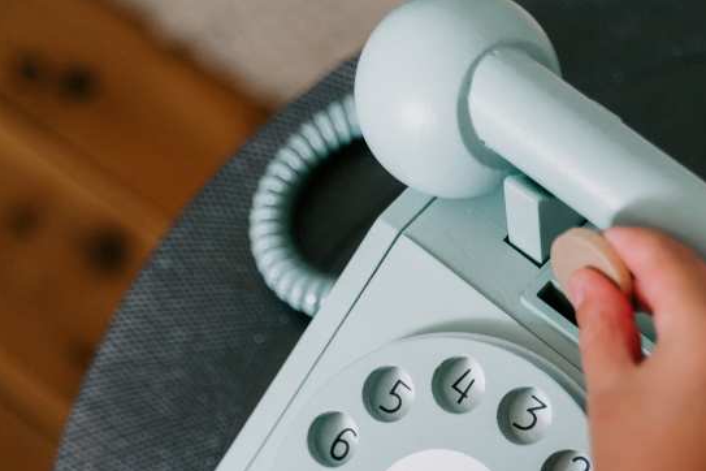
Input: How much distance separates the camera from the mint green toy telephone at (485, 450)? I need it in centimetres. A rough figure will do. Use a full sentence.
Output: Relative to the camera, the mint green toy telephone at (485, 450) sits at a depth of 51 centimetres.
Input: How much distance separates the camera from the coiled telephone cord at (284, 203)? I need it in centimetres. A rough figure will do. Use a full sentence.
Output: Relative to the camera, the coiled telephone cord at (284, 203) sits at a depth of 61 centimetres.
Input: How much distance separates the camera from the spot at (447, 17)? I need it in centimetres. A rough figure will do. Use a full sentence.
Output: Relative to the camera, the spot at (447, 17) sits at a depth of 50 centimetres.
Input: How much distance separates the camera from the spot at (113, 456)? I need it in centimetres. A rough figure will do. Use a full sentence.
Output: Relative to the camera, the spot at (113, 456) sits at a depth of 60 centimetres.
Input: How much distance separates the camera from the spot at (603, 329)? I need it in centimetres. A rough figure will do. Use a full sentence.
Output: Relative to the camera, the spot at (603, 329) sits at a depth of 45 centimetres.
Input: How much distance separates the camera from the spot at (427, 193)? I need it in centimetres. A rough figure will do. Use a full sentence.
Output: Relative to the camera, the spot at (427, 193) sits at a depth of 53 centimetres.
